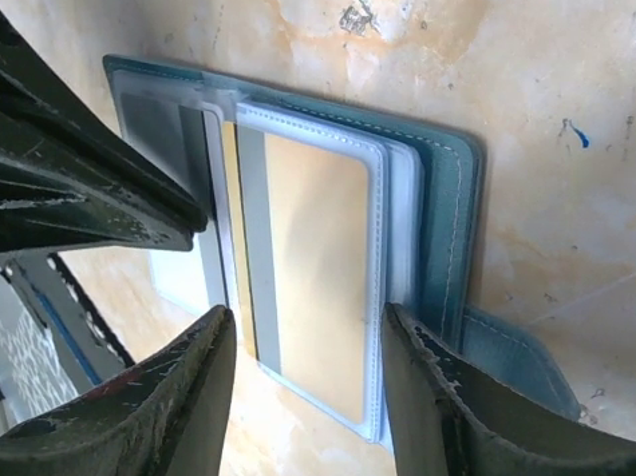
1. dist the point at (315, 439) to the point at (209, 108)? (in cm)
12.7 cm
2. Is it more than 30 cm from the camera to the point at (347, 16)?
no
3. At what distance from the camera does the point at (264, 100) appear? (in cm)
16.0 cm
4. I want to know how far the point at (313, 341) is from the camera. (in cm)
17.5 cm
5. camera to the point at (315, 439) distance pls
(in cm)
21.9 cm
